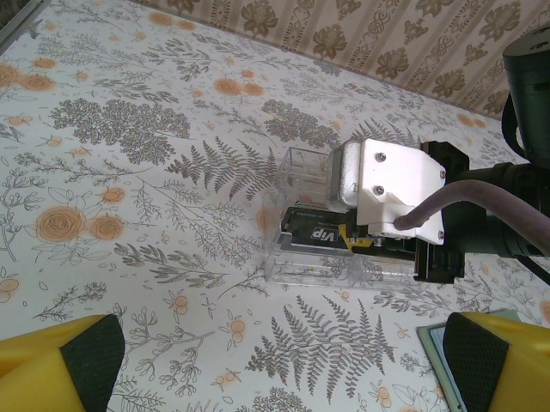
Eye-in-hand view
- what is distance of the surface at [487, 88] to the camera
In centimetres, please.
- 72.3 cm
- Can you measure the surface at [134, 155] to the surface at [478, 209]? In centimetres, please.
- 34.4 cm
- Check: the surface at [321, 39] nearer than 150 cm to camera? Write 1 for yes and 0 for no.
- 1
